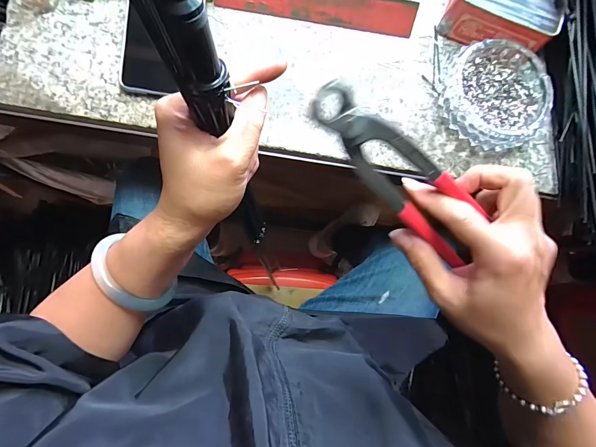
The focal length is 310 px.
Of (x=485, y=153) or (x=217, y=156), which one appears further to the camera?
(x=485, y=153)

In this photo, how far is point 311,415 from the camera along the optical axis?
247 mm

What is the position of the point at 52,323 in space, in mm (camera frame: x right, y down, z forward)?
(-182, 74, 229)

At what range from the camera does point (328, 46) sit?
0.360m

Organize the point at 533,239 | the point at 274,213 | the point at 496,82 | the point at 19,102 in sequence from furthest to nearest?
the point at 274,213 > the point at 496,82 > the point at 19,102 > the point at 533,239

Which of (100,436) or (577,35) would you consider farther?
(577,35)

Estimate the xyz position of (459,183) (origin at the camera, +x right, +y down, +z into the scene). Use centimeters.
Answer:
(11.6, -2.9, 22.0)

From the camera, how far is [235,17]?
353 mm

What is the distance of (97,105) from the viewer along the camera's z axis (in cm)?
32.2

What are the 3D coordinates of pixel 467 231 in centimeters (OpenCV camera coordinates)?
(10.6, 0.5, 19.3)

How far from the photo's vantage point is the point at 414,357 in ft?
1.481

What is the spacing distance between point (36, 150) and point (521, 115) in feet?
2.863

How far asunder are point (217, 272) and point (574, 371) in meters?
0.388

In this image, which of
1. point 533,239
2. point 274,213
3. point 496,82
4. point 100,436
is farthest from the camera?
point 274,213

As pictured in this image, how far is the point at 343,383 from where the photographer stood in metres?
0.287

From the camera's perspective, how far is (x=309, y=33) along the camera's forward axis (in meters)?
0.359

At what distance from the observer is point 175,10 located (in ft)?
0.404

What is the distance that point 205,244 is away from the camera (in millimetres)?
514

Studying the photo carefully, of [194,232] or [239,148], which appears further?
[194,232]

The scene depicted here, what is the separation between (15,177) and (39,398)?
25.37 inches

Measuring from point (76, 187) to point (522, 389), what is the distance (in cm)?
86.1

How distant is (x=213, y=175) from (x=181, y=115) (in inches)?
1.59

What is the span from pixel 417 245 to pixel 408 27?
0.291 metres
